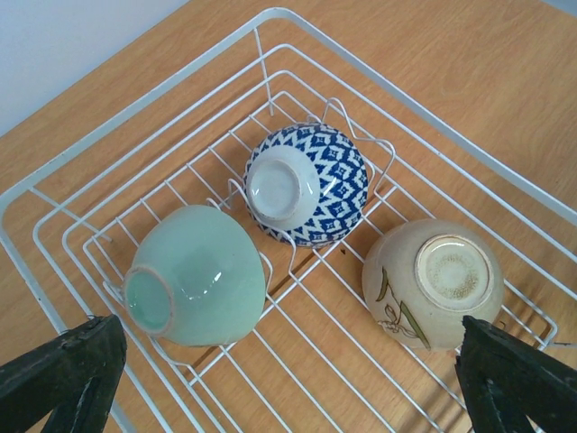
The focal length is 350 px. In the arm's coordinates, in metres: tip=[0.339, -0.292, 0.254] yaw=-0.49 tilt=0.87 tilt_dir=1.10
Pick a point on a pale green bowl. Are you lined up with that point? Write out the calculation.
Pale green bowl: at (195, 288)
Where the gripper would land if lowered vertically: (296, 361)
Gap right in the picture ≈ -0.071 m
Gap up in the picture ≈ 0.045 m
Picture right, in the arm's axes = (cos(yaw), sin(yaw)) = (cos(-0.49), sin(-0.49)) = (0.882, -0.471)
Picture up, in the arm's axes = (-sin(yaw), cos(yaw)) = (0.471, 0.882)
Move = gap right × picture right + gap up × picture up = -0.071 × (0.882, -0.471) + 0.045 × (0.471, 0.882) = (-0.041, 0.073) m
Goal = tip + move = (0.339, -0.292) + (-0.041, 0.073) = (0.298, -0.219) m
Length of the move = √((-0.041)² + 0.073²) = 0.084 m
Lined up (within 0.02 m)? 0.084 ≥ 0.02, so no
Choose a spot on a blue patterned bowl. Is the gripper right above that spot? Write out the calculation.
Blue patterned bowl: at (305, 179)
Where the gripper would land if lowered vertically: (296, 361)
Gap right in the picture ≈ 0.007 m
Gap up in the picture ≈ 0.125 m
Picture right, in the arm's axes = (cos(yaw), sin(yaw)) = (cos(-0.49), sin(-0.49)) = (0.882, -0.471)
Picture up, in the arm's axes = (-sin(yaw), cos(yaw)) = (0.471, 0.882)
Move = gap right × picture right + gap up × picture up = 0.007 × (0.882, -0.471) + 0.125 × (0.471, 0.882) = (0.065, 0.107) m
Goal = tip + move = (0.339, -0.292) + (0.065, 0.107) = (0.404, -0.185) m
Length of the move = √(0.065² + 0.107²) = 0.125 m
Lined up (within 0.02 m)? 0.125 ≥ 0.02, so no
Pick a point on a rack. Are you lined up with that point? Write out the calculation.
Rack: at (101, 234)
Where the gripper would land if lowered vertically: (296, 361)
Gap right in the picture ≈ -0.206 m
Gap up in the picture ≈ 0.121 m
Picture right, in the arm's axes = (cos(yaw), sin(yaw)) = (cos(-0.49), sin(-0.49)) = (0.882, -0.471)
Picture up, in the arm's axes = (-sin(yaw), cos(yaw)) = (0.471, 0.882)
Move = gap right × picture right + gap up × picture up = -0.206 × (0.882, -0.471) + 0.121 × (0.471, 0.882) = (-0.125, 0.204) m
Goal = tip + move = (0.339, -0.292) + (-0.125, 0.204) = (0.214, -0.088) m
Length of the move = √((-0.125)² + 0.204²) = 0.239 m
Lined up (within 0.02 m)? 0.239 ≥ 0.02, so no
